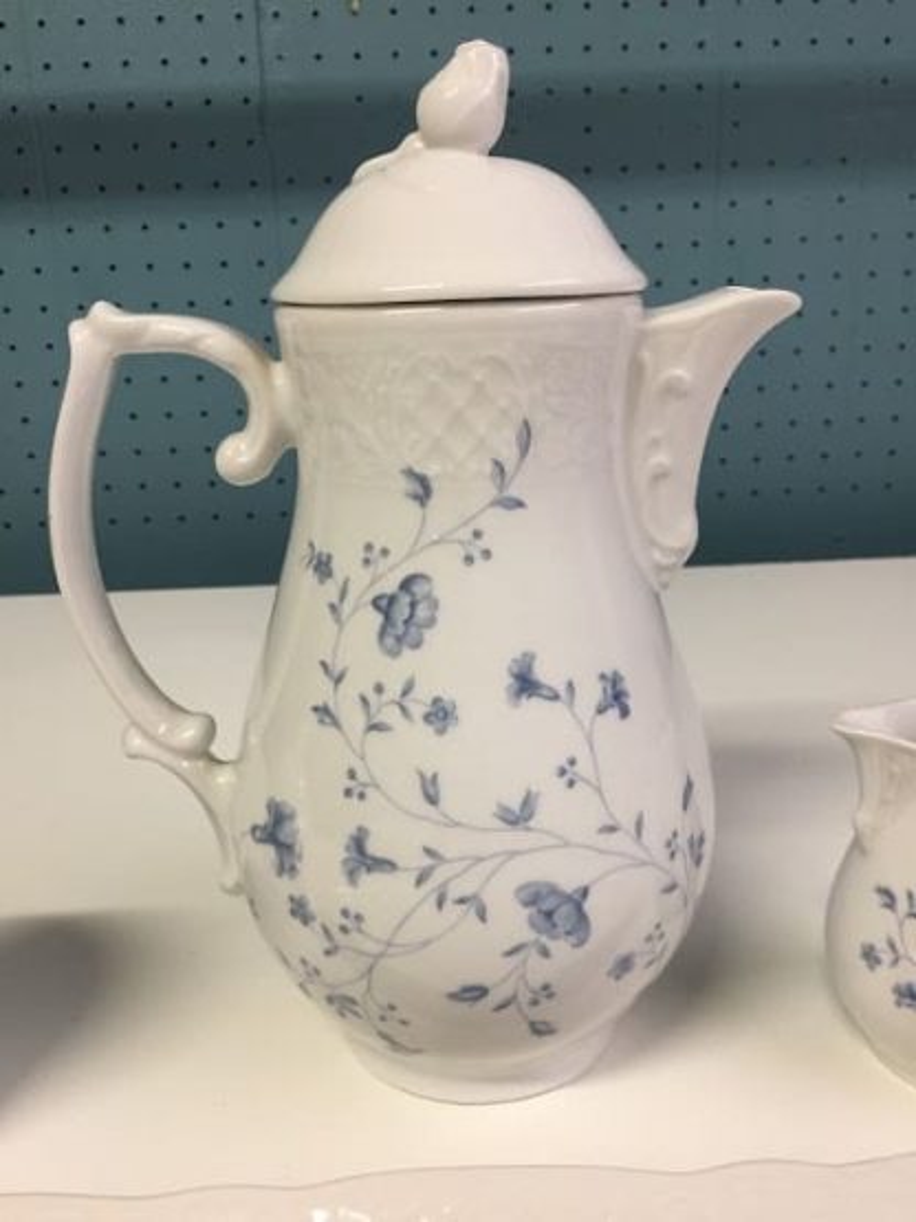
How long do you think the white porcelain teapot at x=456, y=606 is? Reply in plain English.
Somewhere around 24.2 centimetres.
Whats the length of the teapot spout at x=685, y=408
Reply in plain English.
About 7.3 centimetres.
